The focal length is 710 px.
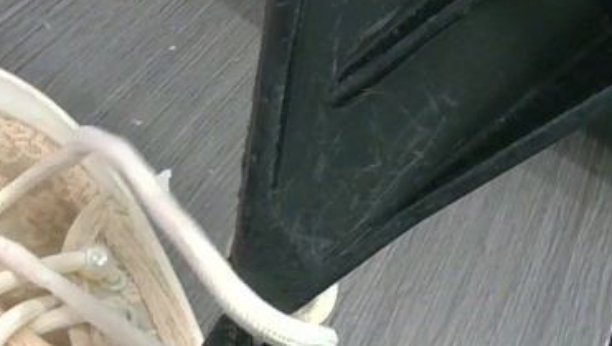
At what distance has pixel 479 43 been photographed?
0.107 metres

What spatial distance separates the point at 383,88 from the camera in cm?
10.7

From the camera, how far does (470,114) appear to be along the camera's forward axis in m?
0.110

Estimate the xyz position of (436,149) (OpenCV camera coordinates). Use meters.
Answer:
(0.020, -0.003, 0.111)

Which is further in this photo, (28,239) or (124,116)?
(124,116)

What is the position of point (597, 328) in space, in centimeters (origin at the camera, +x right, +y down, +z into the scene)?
(12.7, 6.8, 31.2)

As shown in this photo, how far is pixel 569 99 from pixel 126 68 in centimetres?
21.6

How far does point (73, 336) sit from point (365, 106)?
9.6cm

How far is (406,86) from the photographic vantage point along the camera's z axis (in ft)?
0.351

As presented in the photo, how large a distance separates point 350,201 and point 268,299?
0.021m

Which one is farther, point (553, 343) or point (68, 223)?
point (553, 343)

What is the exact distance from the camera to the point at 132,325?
0.531ft

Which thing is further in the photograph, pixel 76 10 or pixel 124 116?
pixel 76 10

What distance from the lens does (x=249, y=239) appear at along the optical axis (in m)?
0.111

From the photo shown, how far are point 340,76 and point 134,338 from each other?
3.37 inches

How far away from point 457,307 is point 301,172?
0.197 meters

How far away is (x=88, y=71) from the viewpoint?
0.922 ft

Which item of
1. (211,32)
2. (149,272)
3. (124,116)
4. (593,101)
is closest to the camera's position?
(593,101)

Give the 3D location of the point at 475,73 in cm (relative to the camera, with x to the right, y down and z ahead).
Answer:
(2.5, -1.4, 10.8)

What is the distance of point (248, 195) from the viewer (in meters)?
0.110

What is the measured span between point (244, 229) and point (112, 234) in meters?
0.083

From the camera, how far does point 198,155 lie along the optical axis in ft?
0.914

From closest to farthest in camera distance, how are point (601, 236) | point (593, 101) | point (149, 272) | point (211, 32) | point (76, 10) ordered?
point (593, 101) < point (149, 272) < point (76, 10) < point (211, 32) < point (601, 236)
